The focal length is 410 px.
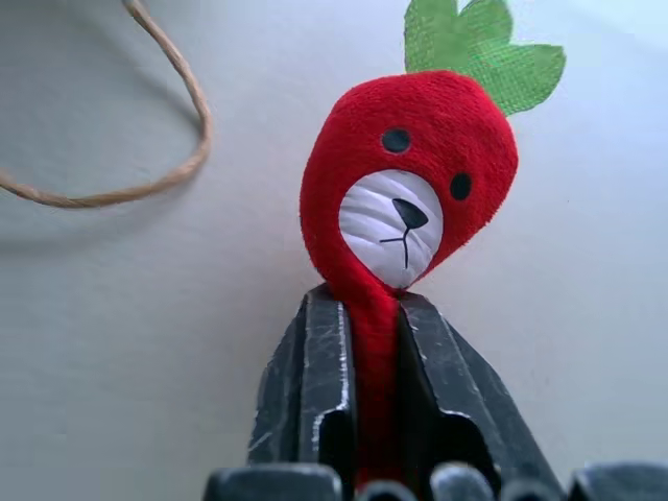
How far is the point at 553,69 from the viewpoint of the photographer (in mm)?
114

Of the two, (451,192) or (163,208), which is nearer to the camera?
(451,192)

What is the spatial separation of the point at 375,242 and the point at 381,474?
0.043m

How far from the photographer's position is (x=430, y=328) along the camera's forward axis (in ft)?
0.241

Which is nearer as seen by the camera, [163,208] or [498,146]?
[498,146]

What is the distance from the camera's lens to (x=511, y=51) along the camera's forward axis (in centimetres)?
10.0

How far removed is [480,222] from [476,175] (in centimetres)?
1.1

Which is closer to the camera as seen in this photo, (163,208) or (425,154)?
(425,154)

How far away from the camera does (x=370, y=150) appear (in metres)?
0.084

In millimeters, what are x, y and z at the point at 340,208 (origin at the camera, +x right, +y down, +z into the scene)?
(3, -9, 85)

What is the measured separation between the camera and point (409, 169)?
85mm

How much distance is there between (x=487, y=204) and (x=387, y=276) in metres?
0.028

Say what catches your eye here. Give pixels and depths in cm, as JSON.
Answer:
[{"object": "red chili toy", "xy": [412, 198], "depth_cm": 8.5}]

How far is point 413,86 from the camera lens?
8.5cm

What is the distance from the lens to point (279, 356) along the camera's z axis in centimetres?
7.0

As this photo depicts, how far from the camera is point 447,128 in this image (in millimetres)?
84

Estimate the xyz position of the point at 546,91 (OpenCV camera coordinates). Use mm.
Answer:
(56, -41, 105)

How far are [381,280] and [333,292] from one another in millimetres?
10
